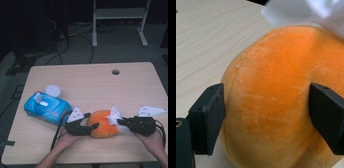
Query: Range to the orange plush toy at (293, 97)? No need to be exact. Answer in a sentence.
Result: In this image, the depth of the orange plush toy at (293, 97) is roughly 89 millimeters.
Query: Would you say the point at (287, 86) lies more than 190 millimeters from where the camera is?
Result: No.
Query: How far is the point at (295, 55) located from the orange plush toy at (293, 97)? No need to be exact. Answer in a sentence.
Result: The actual distance between the point at (295, 55) and the orange plush toy at (293, 97) is close to 27 millimeters.
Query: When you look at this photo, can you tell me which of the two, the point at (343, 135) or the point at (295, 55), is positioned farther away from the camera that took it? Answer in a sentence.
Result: Comparing the point at (295, 55) and the point at (343, 135), the more distant object is the point at (295, 55).
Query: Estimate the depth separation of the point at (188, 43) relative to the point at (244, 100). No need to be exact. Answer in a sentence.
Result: Relative to the camera, the point at (188, 43) is deeper than the point at (244, 100) by 183 millimeters.
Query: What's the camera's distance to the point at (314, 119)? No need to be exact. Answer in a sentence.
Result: Judging by eye, the point at (314, 119) is 87 millimeters from the camera.
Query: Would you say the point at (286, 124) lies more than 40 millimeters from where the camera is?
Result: Yes.
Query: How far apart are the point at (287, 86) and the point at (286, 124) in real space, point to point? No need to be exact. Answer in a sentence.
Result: distance from the point at (287, 86) to the point at (286, 124) is roughly 21 millimeters
